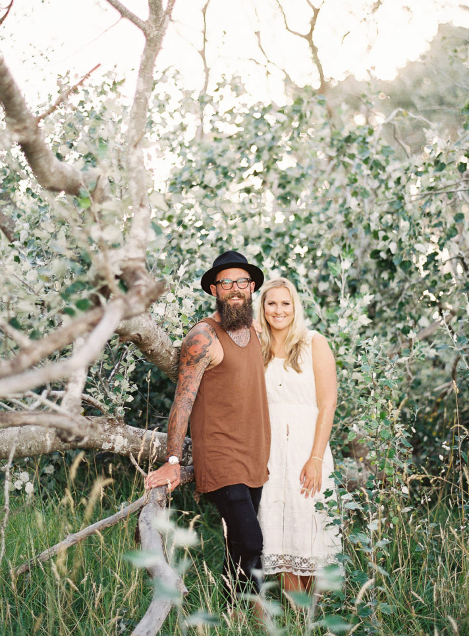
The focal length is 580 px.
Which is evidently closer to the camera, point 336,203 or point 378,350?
point 378,350

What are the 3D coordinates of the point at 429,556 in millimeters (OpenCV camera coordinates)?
(1107, 1351, 3254)

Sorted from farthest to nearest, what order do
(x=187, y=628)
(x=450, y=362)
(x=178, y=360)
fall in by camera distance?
(x=450, y=362), (x=178, y=360), (x=187, y=628)

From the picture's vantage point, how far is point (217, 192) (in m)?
5.01

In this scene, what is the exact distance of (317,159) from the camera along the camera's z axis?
205 inches

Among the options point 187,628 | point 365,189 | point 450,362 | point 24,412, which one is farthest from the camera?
point 450,362

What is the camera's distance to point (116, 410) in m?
3.50

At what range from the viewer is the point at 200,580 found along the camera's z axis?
3252 mm

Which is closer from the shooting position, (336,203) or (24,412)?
(24,412)

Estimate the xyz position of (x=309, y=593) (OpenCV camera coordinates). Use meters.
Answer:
(0.39, 1.42, 2.96)

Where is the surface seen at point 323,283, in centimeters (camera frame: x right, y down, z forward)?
(77, -30, 501)

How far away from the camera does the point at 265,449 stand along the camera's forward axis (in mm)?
3320

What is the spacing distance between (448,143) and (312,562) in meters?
3.37

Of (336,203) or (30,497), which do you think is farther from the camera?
(336,203)

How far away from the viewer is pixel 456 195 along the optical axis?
5348 millimetres

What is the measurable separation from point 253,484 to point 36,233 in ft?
6.02

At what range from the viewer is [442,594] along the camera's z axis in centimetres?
266

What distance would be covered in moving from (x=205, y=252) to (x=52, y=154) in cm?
294

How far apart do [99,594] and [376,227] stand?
3.51 metres

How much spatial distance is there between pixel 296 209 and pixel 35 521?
125 inches

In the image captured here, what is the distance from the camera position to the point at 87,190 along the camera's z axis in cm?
170

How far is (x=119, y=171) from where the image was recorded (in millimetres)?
2114

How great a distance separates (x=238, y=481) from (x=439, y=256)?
9.79ft
